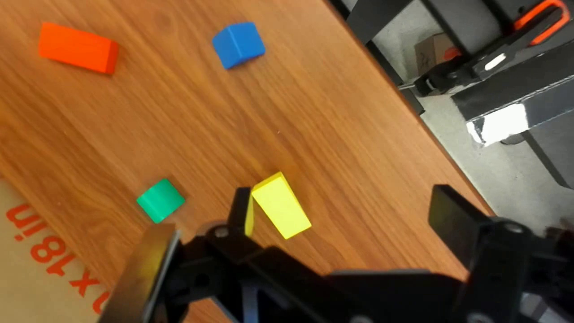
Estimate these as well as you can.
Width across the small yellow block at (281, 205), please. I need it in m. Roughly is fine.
0.03 m

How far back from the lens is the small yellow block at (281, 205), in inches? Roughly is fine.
12 in

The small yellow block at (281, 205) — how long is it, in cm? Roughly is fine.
6 cm

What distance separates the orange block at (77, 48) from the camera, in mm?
281 mm

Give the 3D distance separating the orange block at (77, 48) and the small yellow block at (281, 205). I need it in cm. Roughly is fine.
22 cm

